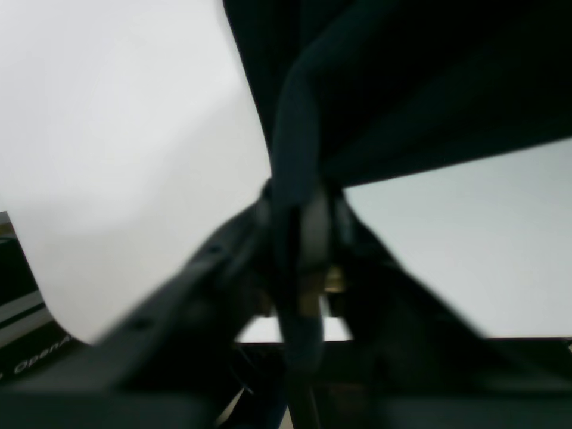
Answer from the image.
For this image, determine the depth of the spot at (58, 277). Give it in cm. approximately 30 centimeters
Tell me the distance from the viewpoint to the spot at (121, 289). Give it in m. approximately 0.27 meters
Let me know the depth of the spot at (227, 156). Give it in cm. approximately 21 centimeters
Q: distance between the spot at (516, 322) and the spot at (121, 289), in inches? approximately 11 inches
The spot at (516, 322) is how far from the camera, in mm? approximately 162 millimeters
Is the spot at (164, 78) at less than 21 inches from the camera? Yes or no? yes
